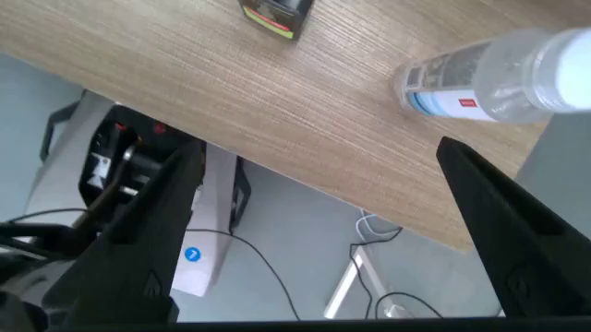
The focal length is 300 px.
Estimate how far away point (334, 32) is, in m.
0.322
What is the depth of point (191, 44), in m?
0.318
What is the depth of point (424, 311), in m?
1.296
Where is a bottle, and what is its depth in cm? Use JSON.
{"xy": [513, 78], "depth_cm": 16.0}
